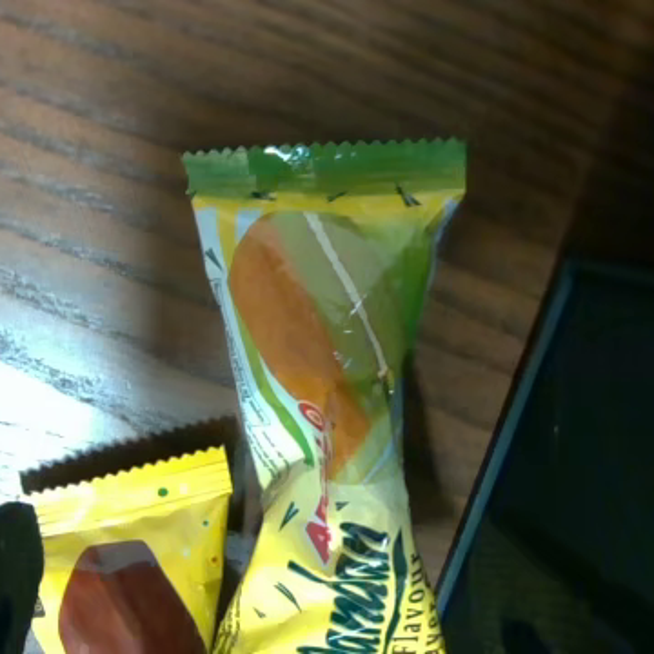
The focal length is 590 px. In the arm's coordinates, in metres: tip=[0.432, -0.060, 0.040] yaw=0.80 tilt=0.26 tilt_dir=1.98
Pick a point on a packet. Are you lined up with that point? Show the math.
Packet: pixel (324, 217)
Where the gripper would land: (228, 421)
Error right in the picture ≈ 0.018 m
Error up in the picture ≈ 0.050 m
Picture right, in the arm's axes = (cos(yaw), sin(yaw)) = (cos(0.80), sin(0.80)) = (0.697, 0.717)
Picture up, in the arm's axes = (-sin(yaw), cos(yaw)) = (-0.717, 0.697)
Move = error right × picture right + error up × picture up = 0.018 × (0.697, 0.717) + 0.050 × (-0.717, 0.697) = (-0.023, 0.048) m
Target = tip + move = (0.432, -0.060) + (-0.023, 0.048) = (0.409, -0.012) m
Distance to move = √((-0.023)² + 0.048²) = 0.053 m
Lined up (within 0.02 m)? 0.053 ≥ 0.02, so no
